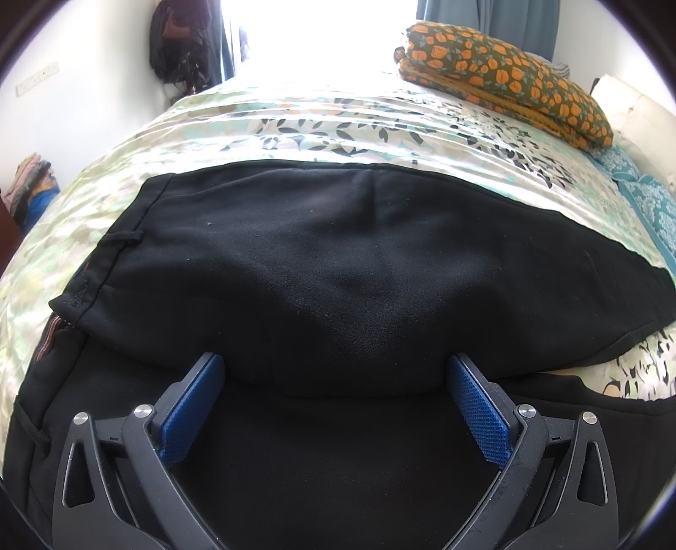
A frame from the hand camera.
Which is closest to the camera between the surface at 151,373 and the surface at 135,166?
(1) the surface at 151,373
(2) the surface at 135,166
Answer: 1
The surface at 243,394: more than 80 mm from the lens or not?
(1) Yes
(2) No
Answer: 1
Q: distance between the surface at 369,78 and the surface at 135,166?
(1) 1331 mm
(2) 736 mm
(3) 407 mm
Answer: 2
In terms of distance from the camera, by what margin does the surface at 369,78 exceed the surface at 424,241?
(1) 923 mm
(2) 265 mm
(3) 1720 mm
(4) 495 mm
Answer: 4
